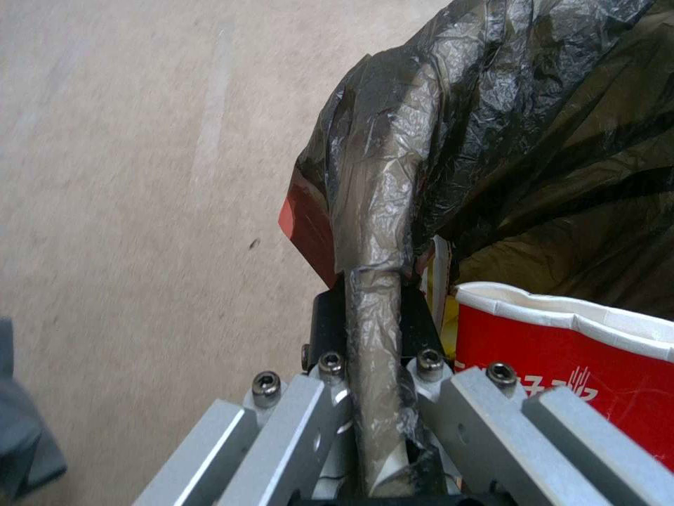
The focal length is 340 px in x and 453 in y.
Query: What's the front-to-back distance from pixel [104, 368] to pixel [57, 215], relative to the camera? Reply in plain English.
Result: 5 inches more distance.
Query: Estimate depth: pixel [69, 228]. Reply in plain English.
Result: Maybe 24 inches.
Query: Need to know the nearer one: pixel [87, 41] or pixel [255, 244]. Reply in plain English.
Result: That's pixel [255, 244].
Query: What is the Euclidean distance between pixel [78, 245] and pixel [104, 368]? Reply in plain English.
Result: Approximately 8 inches.
